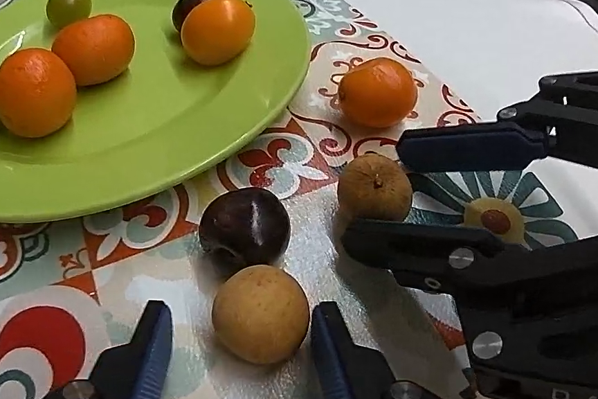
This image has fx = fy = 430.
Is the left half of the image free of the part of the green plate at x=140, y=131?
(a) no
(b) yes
a

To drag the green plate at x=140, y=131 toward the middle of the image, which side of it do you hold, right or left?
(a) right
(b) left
a

